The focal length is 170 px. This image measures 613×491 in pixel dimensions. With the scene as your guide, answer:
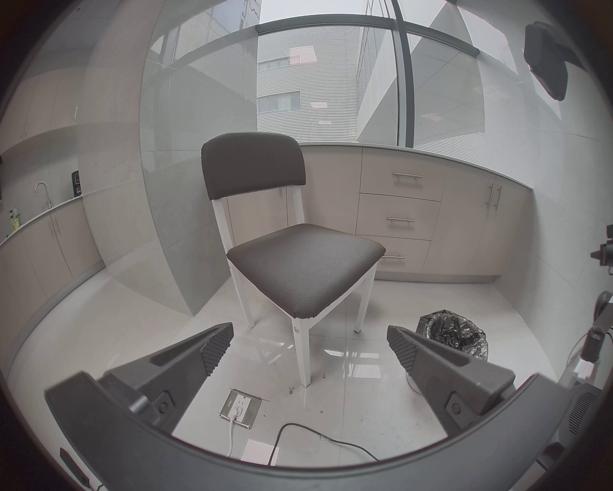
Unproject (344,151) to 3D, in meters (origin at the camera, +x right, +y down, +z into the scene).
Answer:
(0.183, -0.444, 0.709)

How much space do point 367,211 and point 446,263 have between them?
630 mm

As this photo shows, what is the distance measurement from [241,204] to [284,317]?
26.53 inches

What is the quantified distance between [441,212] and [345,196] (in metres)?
0.538

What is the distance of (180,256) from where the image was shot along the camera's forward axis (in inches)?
26.01

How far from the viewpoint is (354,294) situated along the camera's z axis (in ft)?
3.086

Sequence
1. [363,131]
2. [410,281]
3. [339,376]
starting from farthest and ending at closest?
[363,131]
[410,281]
[339,376]

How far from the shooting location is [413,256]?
0.869 meters

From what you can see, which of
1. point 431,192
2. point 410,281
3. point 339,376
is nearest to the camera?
point 339,376

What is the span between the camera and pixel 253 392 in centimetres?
45.3

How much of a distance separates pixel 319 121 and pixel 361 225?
36.94 inches

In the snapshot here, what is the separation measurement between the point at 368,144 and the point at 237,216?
0.824 metres

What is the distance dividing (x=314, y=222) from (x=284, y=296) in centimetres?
63.5

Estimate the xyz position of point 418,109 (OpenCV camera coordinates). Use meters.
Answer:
(0.815, -0.988, 0.835)

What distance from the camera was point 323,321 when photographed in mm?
771

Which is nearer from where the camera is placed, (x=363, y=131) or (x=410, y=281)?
(x=410, y=281)

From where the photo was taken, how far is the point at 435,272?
882mm

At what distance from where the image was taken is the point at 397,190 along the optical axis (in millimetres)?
734

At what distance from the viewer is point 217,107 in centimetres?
70.0

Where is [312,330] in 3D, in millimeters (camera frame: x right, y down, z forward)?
(30, 395, 718)

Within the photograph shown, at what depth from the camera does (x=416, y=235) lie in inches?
32.05

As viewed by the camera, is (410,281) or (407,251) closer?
(407,251)

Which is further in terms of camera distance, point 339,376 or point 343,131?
point 343,131
